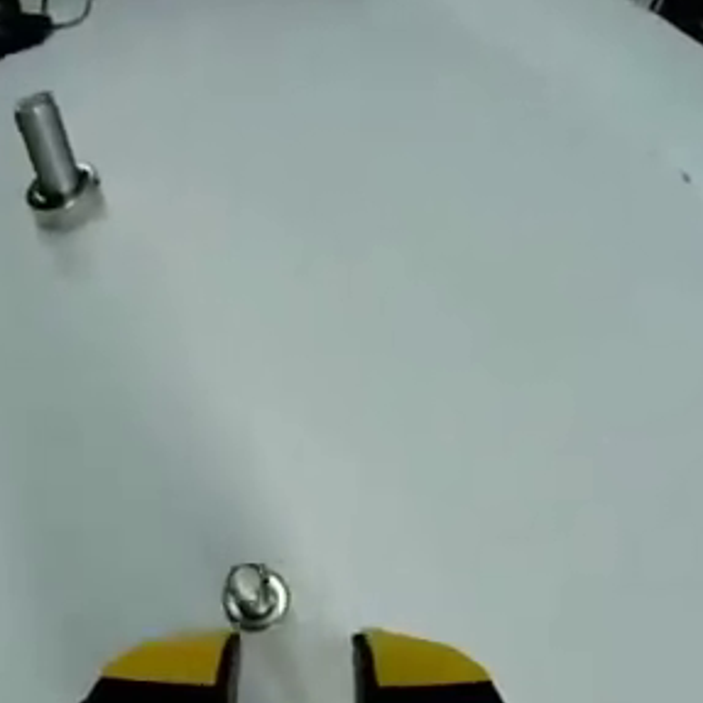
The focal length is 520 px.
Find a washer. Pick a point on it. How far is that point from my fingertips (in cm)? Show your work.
Where the fingertips would meet: pixel (319, 616), depth ≈ 12.8 cm
Washer: pixel (255, 598), depth ≈ 15.6 cm
Forward = object depth − fingertip depth = 15.6 − 12.8 = 2.8 cm
Right of the fingertips ≈ -1.8 cm
Down from the fingertips ≈ 0.6 cm
Total distance = √(forward² + right² + down²) = √(2.8² + (-1.8)² + 0.6²) = 3.4 cm
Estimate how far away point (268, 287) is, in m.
0.210
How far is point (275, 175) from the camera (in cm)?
24.2
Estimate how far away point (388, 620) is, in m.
0.153
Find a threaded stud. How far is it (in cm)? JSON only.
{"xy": [50, 150], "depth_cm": 19.3}
